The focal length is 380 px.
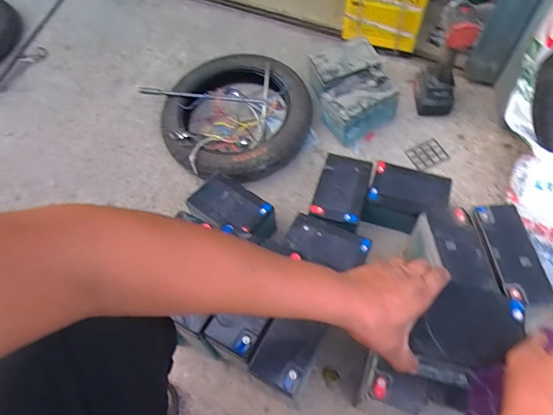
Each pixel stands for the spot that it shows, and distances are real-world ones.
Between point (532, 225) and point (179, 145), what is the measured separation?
0.734 metres

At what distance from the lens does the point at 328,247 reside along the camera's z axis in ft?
2.286

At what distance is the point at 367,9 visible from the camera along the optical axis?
3.151ft

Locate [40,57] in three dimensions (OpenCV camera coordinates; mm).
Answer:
(-670, -425, 1110)

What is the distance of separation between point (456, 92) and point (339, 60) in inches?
12.81

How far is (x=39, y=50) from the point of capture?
109.2 cm

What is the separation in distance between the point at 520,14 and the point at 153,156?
2.885ft

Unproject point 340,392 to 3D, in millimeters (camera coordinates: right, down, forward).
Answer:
(109, 315, 642)

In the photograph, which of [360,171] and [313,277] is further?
[360,171]

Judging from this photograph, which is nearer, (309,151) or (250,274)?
(250,274)

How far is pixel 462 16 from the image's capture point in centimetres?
73.3

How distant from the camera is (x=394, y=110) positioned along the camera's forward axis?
90.1 centimetres

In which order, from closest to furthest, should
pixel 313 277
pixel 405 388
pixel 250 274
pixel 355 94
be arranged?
pixel 250 274, pixel 313 277, pixel 405 388, pixel 355 94

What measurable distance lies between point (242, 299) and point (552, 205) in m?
0.603

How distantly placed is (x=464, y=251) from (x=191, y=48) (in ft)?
2.866

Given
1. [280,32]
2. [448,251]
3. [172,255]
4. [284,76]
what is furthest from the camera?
[280,32]

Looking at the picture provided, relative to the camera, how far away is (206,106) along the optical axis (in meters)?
0.943

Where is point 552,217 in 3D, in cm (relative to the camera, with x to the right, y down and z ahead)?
(48.5, 1.7, 64.8)

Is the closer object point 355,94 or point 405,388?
point 405,388

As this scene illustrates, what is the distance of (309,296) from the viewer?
0.351 metres

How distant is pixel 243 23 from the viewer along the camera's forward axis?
1.101 meters

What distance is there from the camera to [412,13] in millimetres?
931

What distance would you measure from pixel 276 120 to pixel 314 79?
13.6 cm
